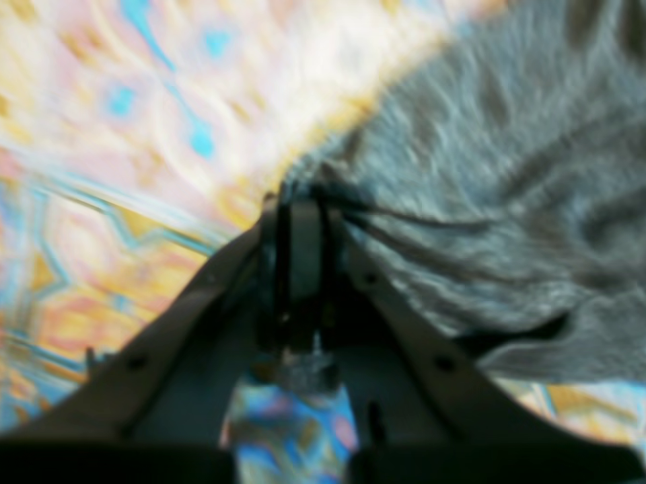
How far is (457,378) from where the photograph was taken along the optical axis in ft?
0.203

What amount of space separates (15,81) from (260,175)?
0.328 ft

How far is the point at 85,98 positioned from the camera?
0.129 metres

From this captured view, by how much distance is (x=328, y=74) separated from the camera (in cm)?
12.3

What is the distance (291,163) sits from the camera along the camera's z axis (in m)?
0.128

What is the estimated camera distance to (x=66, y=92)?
0.129 m

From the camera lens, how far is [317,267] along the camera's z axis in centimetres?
9.4

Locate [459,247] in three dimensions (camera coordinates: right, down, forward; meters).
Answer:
(0.045, 0.002, 0.125)

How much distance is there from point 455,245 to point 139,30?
0.432 feet

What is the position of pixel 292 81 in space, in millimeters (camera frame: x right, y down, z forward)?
(-11, -54, 124)

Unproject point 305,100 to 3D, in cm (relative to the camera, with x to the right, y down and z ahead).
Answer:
(-0.6, -4.8, 12.5)

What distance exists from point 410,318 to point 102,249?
0.405 ft

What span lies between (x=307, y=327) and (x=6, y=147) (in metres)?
0.137

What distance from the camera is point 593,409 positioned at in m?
0.138

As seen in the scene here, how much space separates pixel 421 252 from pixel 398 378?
0.066 meters

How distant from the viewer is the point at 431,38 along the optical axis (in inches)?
4.61

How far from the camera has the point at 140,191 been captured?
13.3 cm

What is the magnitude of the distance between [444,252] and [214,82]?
0.320ft

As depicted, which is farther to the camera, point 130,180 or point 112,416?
point 130,180
